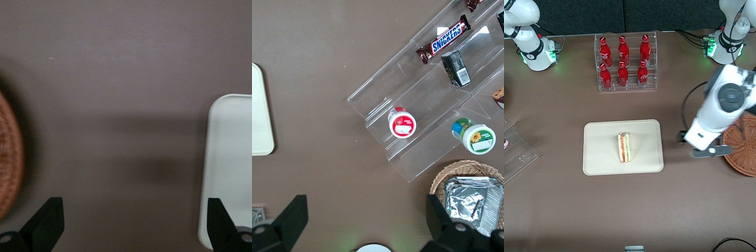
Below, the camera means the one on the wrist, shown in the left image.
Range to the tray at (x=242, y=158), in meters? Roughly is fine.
~0.38 meters
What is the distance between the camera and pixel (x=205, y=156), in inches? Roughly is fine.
~15 inches
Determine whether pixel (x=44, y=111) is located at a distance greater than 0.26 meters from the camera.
yes
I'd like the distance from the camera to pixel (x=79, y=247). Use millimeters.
~436 millimeters
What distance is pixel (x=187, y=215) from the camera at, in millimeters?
~407 millimeters
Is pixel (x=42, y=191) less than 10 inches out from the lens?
no
